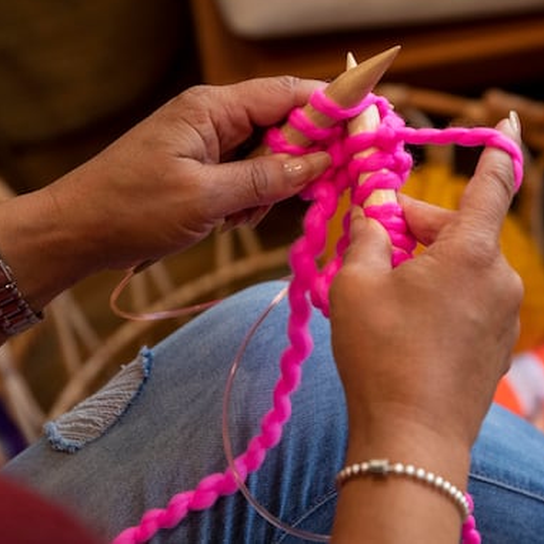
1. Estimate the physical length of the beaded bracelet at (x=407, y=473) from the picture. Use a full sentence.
The estimate for the length of the beaded bracelet at (x=407, y=473) is 58 millimetres.
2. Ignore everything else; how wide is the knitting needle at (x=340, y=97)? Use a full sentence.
The physical width of the knitting needle at (x=340, y=97) comes out to 16 millimetres.
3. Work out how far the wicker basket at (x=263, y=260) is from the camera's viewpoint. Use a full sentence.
The wicker basket at (x=263, y=260) lies at roughly 1091 millimetres from the camera.
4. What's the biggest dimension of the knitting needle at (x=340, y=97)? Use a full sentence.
The estimate for the length of the knitting needle at (x=340, y=97) is 122 millimetres.
